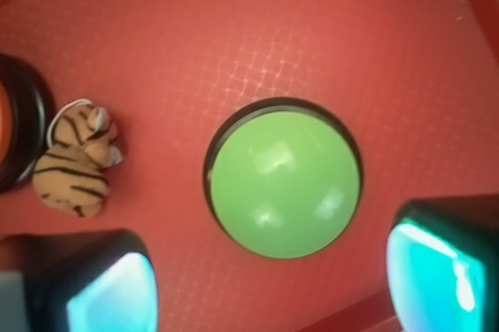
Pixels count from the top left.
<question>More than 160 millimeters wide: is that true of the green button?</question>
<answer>no</answer>
